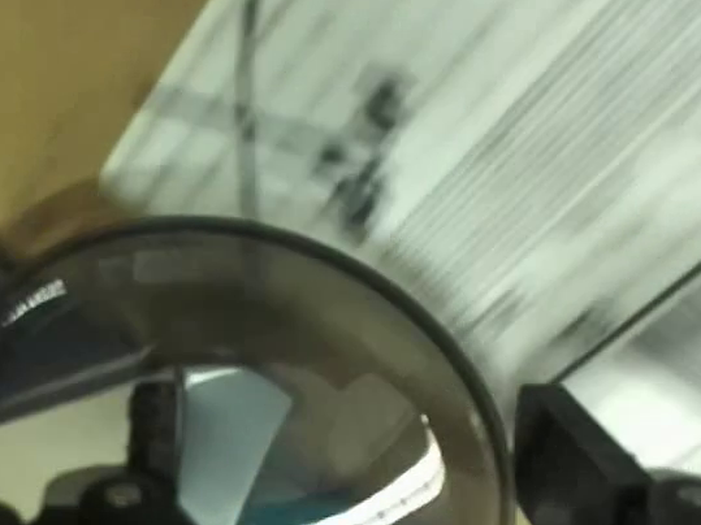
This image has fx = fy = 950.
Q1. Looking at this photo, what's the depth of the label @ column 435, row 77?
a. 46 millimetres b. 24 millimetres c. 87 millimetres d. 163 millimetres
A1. d

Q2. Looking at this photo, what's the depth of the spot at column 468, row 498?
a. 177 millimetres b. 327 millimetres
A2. a

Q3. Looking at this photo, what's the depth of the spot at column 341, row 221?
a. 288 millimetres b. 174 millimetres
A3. b

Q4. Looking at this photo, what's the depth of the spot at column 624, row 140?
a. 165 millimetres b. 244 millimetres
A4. a

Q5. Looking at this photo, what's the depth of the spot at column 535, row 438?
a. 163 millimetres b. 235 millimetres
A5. a

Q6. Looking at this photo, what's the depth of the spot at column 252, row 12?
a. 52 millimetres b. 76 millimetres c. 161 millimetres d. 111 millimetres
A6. c

